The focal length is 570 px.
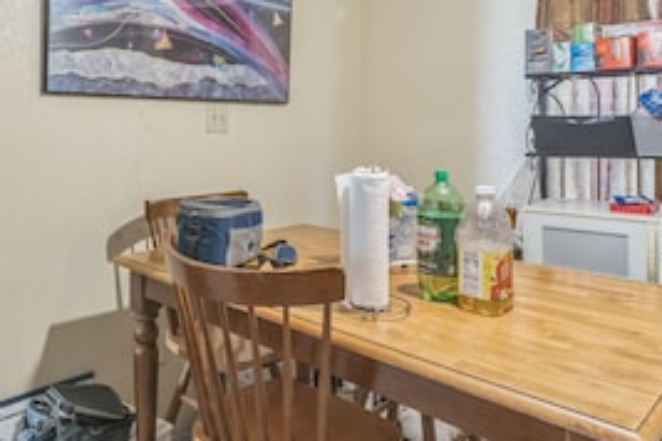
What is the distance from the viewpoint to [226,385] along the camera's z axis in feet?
4.14

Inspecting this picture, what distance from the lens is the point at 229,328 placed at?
50.6 inches

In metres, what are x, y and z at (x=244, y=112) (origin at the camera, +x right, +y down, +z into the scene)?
(-0.43, -0.52, 2.58)

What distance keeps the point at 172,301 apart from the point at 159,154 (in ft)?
2.77

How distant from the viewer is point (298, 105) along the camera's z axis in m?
2.89

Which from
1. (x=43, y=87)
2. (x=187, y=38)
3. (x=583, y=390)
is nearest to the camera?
(x=583, y=390)

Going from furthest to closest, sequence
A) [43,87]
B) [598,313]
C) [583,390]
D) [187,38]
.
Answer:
[187,38] → [43,87] → [598,313] → [583,390]

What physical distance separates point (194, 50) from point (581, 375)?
5.90ft

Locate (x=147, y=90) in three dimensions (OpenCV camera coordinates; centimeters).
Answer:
(-74, -53, 210)

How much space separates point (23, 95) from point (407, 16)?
2.04 metres

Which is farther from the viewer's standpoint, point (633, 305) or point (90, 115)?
point (90, 115)

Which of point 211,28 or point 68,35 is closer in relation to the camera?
point 68,35

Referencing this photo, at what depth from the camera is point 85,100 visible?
1926mm

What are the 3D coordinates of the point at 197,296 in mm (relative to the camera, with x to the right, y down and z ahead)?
(-286, 143, 1168)

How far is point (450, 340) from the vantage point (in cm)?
123

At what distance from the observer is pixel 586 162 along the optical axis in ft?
8.54

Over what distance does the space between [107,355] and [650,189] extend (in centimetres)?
221

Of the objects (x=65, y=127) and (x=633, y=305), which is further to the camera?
(x=65, y=127)

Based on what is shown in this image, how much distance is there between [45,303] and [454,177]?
6.48 ft

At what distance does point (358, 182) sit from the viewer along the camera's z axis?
1.27 metres

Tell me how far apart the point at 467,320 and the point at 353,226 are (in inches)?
12.3

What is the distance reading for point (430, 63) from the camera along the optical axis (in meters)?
2.97

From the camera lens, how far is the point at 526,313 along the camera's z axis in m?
1.43
